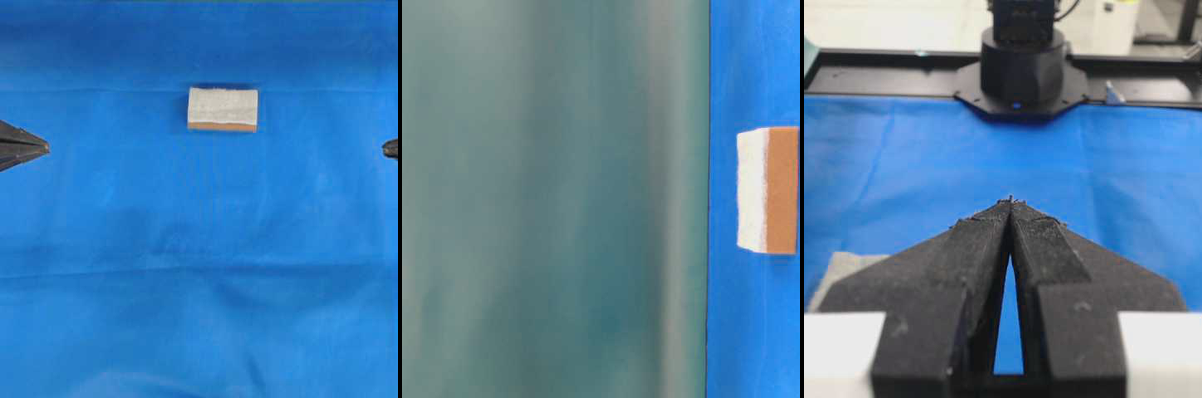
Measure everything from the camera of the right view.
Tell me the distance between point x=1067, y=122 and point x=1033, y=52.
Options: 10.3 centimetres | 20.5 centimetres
10.3 centimetres
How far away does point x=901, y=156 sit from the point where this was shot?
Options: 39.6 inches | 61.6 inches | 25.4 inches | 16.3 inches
25.4 inches
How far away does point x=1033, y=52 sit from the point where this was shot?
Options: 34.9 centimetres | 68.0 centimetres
68.0 centimetres
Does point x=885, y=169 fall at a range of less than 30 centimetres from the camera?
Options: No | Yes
No
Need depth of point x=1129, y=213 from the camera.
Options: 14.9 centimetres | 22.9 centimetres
14.9 centimetres
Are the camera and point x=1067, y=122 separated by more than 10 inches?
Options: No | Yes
Yes
